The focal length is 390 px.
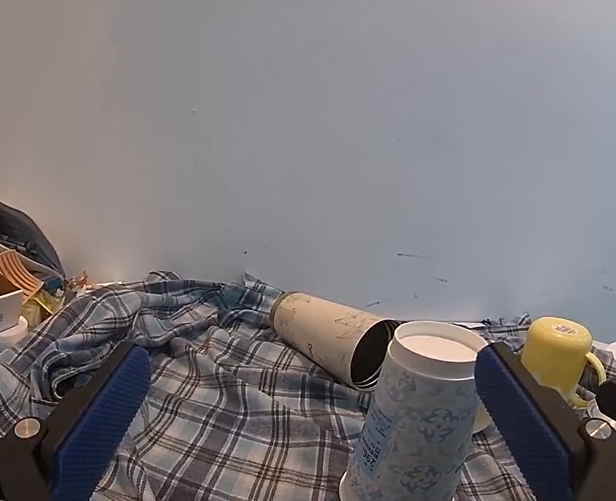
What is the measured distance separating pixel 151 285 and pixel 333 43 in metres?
0.445

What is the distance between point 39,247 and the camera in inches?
20.02

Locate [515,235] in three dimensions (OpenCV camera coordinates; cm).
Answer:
(37.8, -2.4, 64.1)

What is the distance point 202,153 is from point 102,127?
176mm

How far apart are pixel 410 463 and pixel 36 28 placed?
0.796 m

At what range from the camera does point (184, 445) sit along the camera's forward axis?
0.282 metres

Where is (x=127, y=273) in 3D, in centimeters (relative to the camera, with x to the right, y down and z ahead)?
(-29.2, 3.9, 58.7)

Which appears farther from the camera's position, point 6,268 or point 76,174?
point 76,174

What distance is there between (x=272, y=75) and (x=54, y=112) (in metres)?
0.372

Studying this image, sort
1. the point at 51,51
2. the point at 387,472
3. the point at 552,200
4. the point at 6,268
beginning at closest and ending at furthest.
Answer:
the point at 387,472 < the point at 6,268 < the point at 51,51 < the point at 552,200

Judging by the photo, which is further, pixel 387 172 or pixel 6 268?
pixel 387 172

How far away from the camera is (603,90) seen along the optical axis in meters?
0.604

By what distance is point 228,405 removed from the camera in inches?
13.87

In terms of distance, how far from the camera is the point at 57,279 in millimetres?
513

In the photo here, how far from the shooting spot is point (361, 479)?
225 mm

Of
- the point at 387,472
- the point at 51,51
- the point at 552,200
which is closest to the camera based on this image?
the point at 387,472

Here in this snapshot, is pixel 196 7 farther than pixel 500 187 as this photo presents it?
No

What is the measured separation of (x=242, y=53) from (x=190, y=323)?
400mm

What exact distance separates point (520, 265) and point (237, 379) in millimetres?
555

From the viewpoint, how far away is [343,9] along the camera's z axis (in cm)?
53.7

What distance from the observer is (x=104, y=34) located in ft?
1.655

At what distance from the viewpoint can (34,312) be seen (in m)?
0.396

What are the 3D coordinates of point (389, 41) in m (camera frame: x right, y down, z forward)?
(0.130, -0.333, 0.554)
